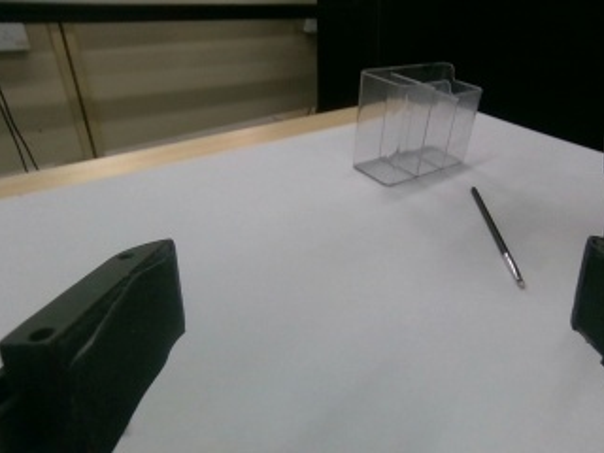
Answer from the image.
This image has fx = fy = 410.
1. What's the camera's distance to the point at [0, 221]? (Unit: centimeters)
Approximately 33.0 centimeters.
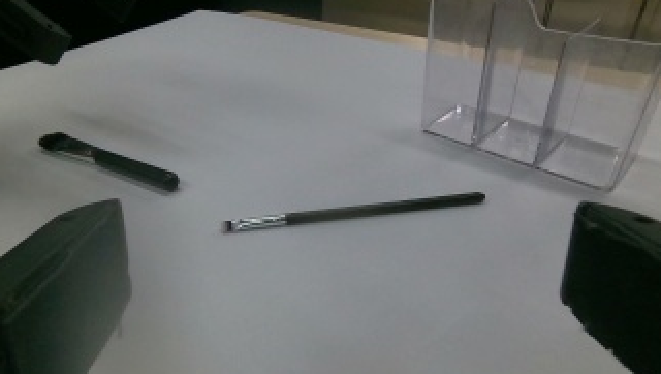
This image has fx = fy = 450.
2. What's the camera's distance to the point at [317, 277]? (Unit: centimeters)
Approximately 22.0 centimeters.
